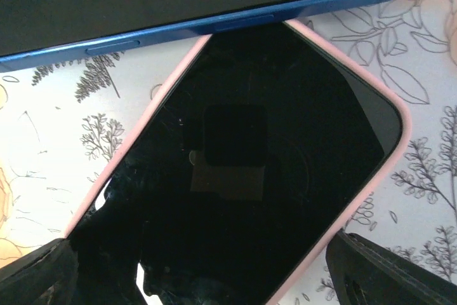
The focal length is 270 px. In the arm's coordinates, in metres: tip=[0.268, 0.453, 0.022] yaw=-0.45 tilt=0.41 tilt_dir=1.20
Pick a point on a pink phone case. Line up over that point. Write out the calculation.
Pink phone case: pixel (294, 23)
Where the gripper would land: (207, 246)
Offset right in the picture ~ 0.030 m
Offset up in the picture ~ 0.080 m
Picture right, in the arm's axes = (cos(yaw), sin(yaw)) = (cos(-0.45), sin(-0.45)) = (0.900, -0.435)
Picture up, in the arm's axes = (-sin(yaw), cos(yaw)) = (0.435, 0.900)
Move = offset right * picture right + offset up * picture up = 0.030 * (0.900, -0.435) + 0.080 * (0.435, 0.900) = (0.062, 0.059) m
New position = tip + move = (0.268, 0.453) + (0.062, 0.059) = (0.330, 0.512) m
Distance to move = sqrt(0.062**2 + 0.059**2) = 0.086 m
Lined up to begin with (within 0.02 m)? 0.086 >= 0.02, so no
